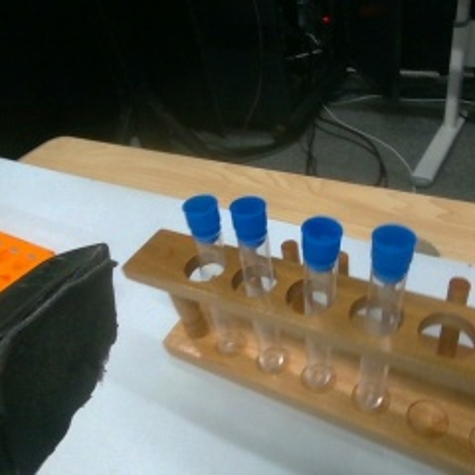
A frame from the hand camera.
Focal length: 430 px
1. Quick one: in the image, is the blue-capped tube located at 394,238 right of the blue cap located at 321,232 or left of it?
Right
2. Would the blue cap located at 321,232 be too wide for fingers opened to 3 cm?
No
